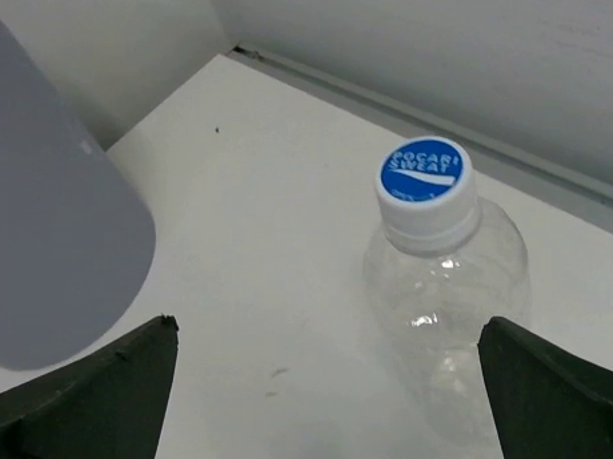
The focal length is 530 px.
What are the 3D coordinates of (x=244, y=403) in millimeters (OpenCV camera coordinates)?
(-43, 121, 360)

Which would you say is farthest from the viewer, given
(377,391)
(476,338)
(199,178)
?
(199,178)

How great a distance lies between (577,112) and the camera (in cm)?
37.6

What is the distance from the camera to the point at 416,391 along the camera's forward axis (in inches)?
12.79

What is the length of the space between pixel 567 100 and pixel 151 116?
427mm

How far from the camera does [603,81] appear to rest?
34.3 centimetres

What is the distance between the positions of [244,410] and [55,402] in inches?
11.22

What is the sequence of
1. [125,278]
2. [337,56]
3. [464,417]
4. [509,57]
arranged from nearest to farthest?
[464,417] < [509,57] < [125,278] < [337,56]

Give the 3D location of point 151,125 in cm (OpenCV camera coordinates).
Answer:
(-16.9, -11.3, 58.9)

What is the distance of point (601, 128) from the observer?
368mm

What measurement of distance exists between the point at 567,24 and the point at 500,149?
4.45 inches

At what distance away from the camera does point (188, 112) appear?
582mm

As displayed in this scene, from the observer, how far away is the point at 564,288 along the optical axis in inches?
13.05

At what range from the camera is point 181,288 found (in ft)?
1.442

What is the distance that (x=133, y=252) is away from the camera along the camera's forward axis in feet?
1.461

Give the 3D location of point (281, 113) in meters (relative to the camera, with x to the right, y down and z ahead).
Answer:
(-0.024, -0.115, 0.529)

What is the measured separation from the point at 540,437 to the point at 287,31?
566 mm

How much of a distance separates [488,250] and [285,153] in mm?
340

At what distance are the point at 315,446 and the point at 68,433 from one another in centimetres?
26.2

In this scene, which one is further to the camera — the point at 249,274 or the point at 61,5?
the point at 61,5

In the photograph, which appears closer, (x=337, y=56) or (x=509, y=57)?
(x=509, y=57)

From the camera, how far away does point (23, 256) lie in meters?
0.354

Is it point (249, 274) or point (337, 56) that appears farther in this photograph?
point (337, 56)
